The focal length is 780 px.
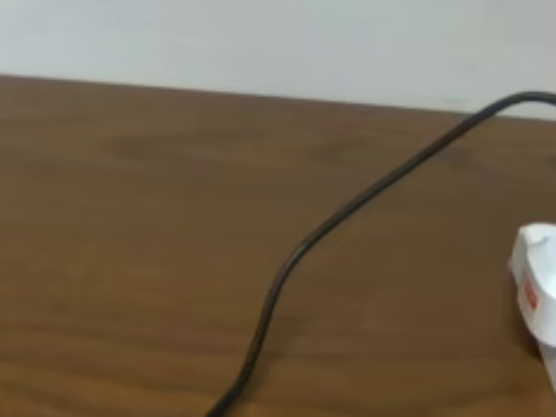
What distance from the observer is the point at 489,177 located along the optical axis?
52.0 centimetres

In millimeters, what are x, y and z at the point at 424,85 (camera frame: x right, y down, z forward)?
(115, -95, 606)

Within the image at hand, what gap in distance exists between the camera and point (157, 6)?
58.8 centimetres

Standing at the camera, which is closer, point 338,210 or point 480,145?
point 338,210

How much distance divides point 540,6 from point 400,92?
120 mm

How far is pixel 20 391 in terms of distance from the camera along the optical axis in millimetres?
331

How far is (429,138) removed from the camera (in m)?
0.568

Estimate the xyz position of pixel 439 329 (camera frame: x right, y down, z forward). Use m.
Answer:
(0.079, 0.059, 0.380)

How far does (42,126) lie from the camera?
550mm

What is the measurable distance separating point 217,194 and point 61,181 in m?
0.097

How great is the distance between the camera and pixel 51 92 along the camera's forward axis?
60.4 centimetres

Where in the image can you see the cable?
(263, 321)

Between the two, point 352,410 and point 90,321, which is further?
point 90,321

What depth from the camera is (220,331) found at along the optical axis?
1.217ft

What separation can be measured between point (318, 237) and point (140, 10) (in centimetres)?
27.3

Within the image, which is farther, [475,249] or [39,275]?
[475,249]

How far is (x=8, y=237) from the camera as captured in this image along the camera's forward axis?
432 mm

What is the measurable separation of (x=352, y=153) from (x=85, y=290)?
0.734ft
